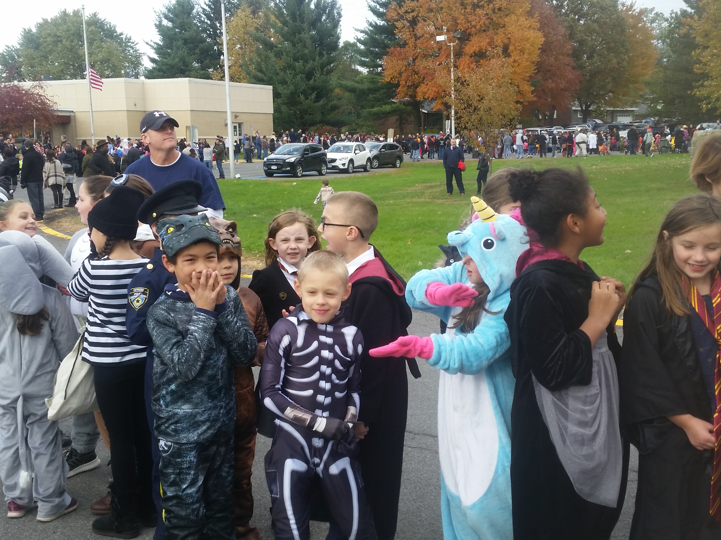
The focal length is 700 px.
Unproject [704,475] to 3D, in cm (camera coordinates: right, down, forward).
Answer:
(132, 79, 266)

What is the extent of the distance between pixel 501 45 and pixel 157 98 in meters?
27.7

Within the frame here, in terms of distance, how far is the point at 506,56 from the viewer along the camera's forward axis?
47499 millimetres

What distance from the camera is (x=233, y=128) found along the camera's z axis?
51.5 metres

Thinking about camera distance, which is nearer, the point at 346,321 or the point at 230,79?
the point at 346,321

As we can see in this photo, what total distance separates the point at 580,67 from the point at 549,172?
69.0 metres

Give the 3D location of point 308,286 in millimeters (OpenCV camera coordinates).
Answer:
(-218, 70, 2928)

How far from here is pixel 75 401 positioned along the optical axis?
12.3 feet

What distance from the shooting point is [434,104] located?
2277 inches

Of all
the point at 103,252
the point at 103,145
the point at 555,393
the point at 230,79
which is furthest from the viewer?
the point at 230,79

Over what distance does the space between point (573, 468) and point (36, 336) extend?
3058mm

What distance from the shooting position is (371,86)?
58.4 metres

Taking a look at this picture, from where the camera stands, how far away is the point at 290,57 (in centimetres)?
5956

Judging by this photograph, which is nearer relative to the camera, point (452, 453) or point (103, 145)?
point (452, 453)

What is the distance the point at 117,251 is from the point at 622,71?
71.2 meters

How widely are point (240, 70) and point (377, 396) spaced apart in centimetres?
7253

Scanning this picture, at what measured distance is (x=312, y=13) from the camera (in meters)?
59.5

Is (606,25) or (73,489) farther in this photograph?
(606,25)

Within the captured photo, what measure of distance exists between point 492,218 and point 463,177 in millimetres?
26552

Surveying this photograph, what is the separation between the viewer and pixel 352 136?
2150 inches

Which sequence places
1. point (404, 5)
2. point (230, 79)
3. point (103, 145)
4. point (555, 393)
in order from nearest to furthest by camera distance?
point (555, 393), point (103, 145), point (404, 5), point (230, 79)

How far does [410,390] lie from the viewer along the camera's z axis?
5837mm

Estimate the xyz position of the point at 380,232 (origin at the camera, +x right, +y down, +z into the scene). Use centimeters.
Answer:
(41, -76, 1440)
